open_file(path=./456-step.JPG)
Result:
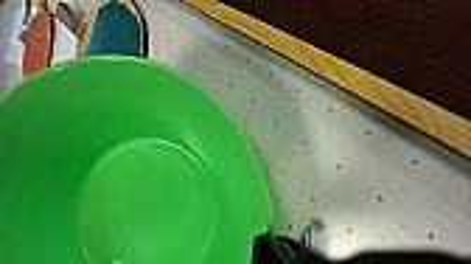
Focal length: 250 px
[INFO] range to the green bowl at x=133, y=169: 19.0 centimeters
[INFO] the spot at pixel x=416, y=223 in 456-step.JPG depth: 12.6 centimeters
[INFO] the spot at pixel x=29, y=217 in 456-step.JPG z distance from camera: 17.4 centimeters
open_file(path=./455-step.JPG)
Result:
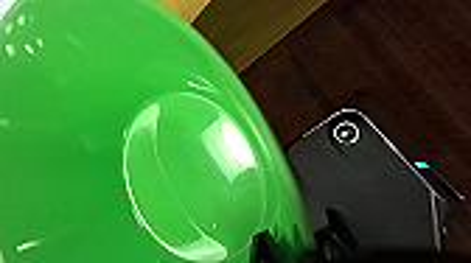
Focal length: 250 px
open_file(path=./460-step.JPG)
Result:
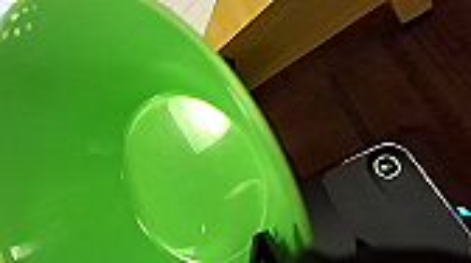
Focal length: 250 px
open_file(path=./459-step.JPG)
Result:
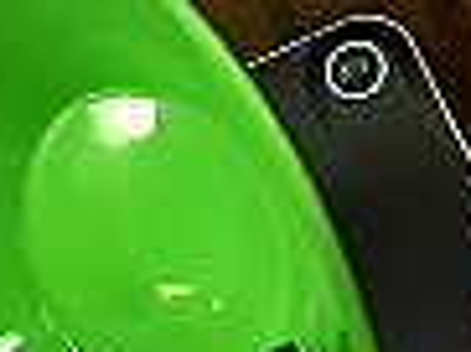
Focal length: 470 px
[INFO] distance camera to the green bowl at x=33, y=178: 18.1 centimeters
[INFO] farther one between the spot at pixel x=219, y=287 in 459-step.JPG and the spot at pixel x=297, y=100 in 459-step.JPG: the spot at pixel x=297, y=100 in 459-step.JPG
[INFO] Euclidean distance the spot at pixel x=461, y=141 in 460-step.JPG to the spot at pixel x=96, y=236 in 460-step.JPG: 92.5 centimeters
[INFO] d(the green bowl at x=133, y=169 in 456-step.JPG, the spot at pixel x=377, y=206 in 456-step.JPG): 16.3 centimeters
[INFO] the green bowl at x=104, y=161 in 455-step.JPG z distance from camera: 18.9 centimeters
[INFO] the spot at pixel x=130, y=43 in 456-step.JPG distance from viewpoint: 28.9 centimeters
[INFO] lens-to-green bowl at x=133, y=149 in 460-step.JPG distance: 18.5 centimeters
